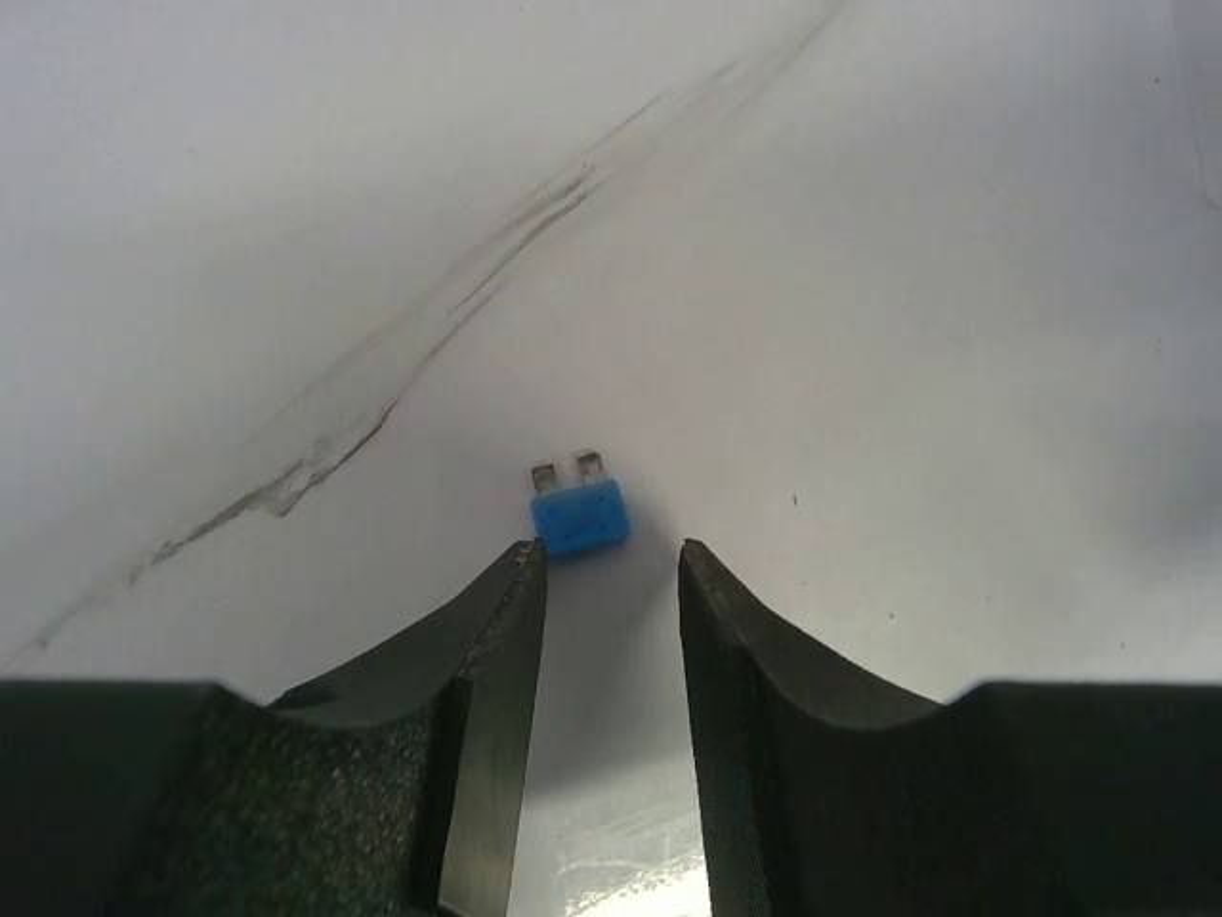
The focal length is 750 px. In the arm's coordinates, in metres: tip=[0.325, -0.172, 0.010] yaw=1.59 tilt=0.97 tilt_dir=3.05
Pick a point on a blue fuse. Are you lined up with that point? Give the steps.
Blue fuse: at (583, 516)
Where the gripper would land if it went straight down: (578, 551)
Offset right in the image: about 0.001 m
Offset up in the image: about 0.007 m
Image right, in the arm's axes = (cos(yaw), sin(yaw)) = (cos(1.59), sin(1.59)) = (-0.019, 1.000)
Image up, in the arm's axes = (-sin(yaw), cos(yaw)) = (-1.000, -0.019)
Move = offset right * image right + offset up * image up = 0.001 * (-0.019, 1.000) + 0.007 * (-1.000, -0.019) = (-0.007, 0.001) m
Goal = tip + move = (0.325, -0.172) + (-0.007, 0.001) = (0.318, -0.171) m
Distance to move = sqrt((-0.007)^2 + 0.001^2) = 0.007 m
Lined up (within 0.02 m)? 0.007 < 0.02, so yes
